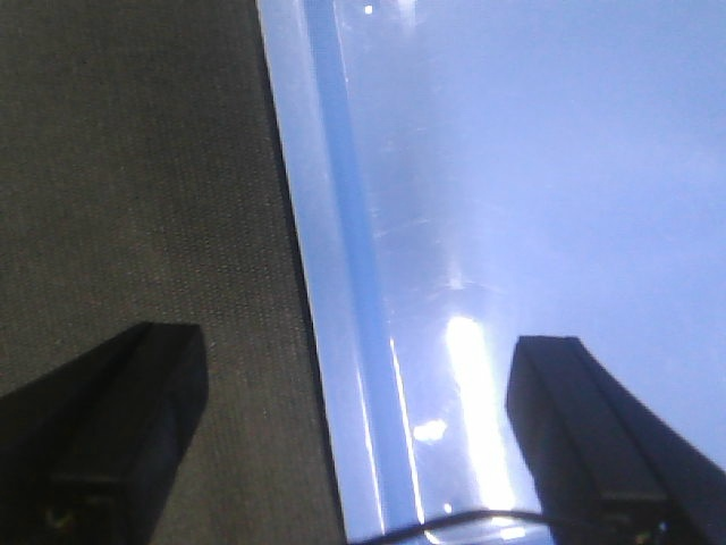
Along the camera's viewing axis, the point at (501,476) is nine inches out.
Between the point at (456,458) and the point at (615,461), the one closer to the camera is the point at (615,461).
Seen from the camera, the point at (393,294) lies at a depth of eight inches.
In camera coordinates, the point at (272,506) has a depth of nine inches.
